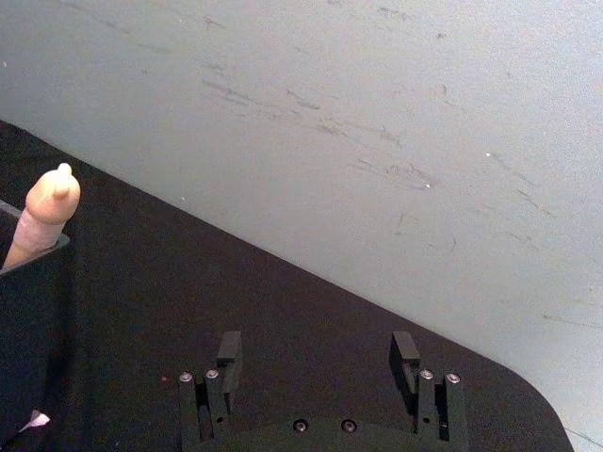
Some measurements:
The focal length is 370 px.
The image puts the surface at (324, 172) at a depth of 41 centimetres.
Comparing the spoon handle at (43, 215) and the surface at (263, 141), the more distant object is the surface at (263, 141).
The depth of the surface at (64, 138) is 49 centimetres.
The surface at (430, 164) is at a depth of 37 centimetres.
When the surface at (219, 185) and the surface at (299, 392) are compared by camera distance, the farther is the surface at (219, 185).
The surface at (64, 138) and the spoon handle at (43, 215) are 43 centimetres apart.
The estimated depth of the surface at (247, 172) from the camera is 44 centimetres.
